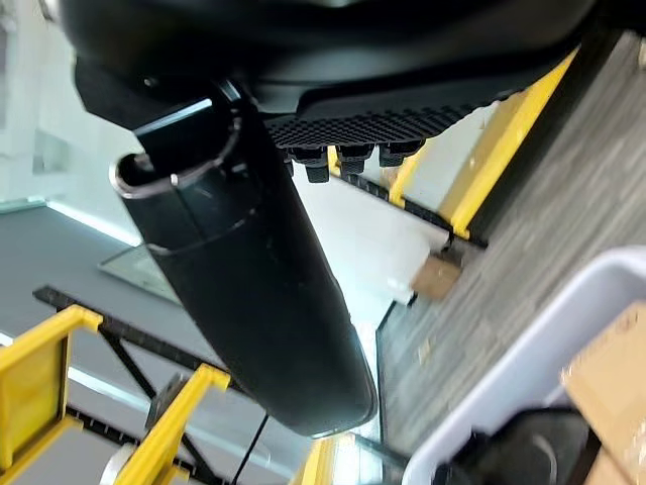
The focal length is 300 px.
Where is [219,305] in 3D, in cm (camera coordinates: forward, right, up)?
(6.0, -2.0, -1.1)

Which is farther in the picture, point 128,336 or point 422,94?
point 128,336

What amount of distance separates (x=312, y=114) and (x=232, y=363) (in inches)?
2.23

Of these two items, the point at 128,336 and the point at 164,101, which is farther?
the point at 128,336

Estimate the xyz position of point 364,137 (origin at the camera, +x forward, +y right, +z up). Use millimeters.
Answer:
(80, 11, 30)

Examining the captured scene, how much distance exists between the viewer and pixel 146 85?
0.050 metres

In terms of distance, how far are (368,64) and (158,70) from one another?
0.110ft

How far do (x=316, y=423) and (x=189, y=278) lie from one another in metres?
0.052

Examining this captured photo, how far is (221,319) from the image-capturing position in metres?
0.062

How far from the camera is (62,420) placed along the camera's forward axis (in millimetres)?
834

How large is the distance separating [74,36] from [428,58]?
0.055m

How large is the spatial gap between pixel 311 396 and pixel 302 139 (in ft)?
0.217

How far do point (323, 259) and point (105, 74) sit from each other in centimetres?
5.0

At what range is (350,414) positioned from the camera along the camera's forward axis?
82 millimetres

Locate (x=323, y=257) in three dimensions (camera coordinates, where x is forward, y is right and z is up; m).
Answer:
(0.069, 0.000, -0.001)

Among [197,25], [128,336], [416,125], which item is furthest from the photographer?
[128,336]

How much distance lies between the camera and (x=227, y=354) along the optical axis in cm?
6.7

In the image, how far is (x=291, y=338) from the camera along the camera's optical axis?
6.6 centimetres

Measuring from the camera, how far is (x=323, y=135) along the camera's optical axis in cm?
7.9

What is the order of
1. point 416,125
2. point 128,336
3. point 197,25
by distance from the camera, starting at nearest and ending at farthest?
point 197,25 → point 416,125 → point 128,336

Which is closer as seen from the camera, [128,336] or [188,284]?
[188,284]

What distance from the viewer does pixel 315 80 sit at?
52 mm

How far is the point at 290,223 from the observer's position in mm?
60
